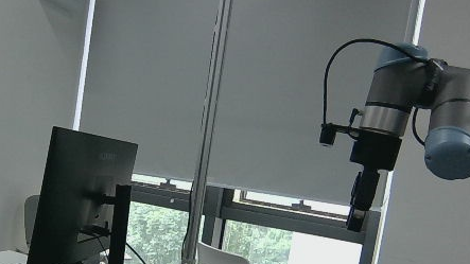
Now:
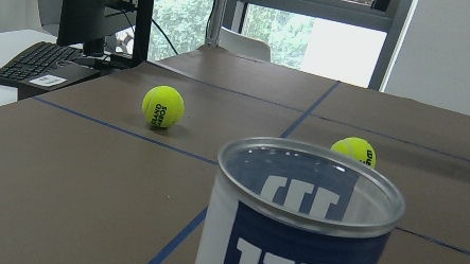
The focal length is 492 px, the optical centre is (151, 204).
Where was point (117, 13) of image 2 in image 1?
[90, 238]
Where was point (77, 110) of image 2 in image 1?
out of view
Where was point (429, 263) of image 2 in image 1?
out of view
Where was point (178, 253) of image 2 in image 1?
out of view
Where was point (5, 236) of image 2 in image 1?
out of view
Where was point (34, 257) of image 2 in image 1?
out of view
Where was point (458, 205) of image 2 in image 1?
out of view
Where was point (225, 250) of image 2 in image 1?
out of view
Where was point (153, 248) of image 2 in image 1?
out of view
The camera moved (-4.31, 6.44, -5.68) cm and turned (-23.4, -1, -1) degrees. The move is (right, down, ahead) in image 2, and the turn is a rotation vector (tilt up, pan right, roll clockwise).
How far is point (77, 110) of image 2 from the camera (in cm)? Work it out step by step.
Match in image 1: out of view, so can't triangulate
Depth by eye ~ 83.1 cm
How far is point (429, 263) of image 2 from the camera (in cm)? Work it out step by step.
Match in image 1: out of view, so can't triangulate
Depth by eye ~ 57.5 cm
